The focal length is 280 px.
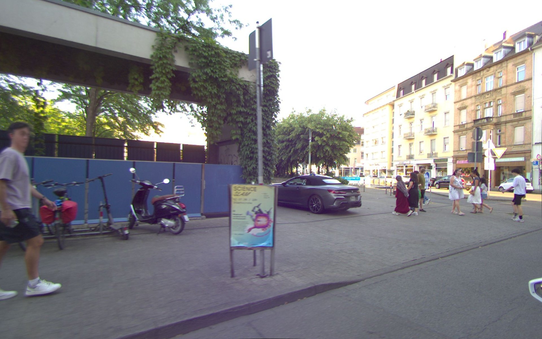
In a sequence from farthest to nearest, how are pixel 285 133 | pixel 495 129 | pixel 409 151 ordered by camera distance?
1. pixel 409 151
2. pixel 495 129
3. pixel 285 133

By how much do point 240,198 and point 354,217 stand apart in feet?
21.4

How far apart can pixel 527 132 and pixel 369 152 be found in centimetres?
3707

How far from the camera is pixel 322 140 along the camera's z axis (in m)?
23.6

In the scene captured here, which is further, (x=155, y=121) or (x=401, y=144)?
(x=401, y=144)

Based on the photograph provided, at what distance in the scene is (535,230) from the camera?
820cm

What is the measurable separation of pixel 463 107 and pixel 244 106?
44.5m

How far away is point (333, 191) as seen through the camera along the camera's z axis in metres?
9.79

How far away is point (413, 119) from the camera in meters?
52.9

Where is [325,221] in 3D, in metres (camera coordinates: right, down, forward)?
(1.65, 1.50, 8.71)

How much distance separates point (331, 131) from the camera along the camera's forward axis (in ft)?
78.1

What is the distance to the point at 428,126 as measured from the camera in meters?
49.0

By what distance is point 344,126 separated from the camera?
23610 mm

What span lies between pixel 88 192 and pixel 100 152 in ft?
12.9

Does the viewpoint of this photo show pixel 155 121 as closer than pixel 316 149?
Yes

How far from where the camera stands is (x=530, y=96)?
3244 cm

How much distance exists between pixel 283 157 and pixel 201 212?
22.0 metres

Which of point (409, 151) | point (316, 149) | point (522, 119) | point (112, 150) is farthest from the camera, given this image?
point (409, 151)

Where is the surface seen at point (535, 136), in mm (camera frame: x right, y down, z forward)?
(30048, -3891, 31781)

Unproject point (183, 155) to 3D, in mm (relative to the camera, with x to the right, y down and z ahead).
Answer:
(-3750, -633, 11670)

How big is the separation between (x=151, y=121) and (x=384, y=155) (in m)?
52.8

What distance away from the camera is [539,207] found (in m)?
14.0

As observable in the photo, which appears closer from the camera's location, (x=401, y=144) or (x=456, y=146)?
(x=456, y=146)
